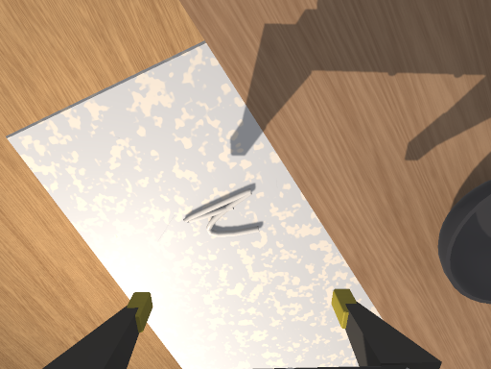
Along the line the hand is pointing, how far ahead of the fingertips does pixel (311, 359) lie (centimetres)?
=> 6.8
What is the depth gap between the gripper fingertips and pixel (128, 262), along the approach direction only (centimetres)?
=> 7.0
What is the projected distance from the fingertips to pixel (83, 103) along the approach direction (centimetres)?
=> 6.7
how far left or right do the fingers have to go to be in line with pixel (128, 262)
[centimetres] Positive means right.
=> -9.8
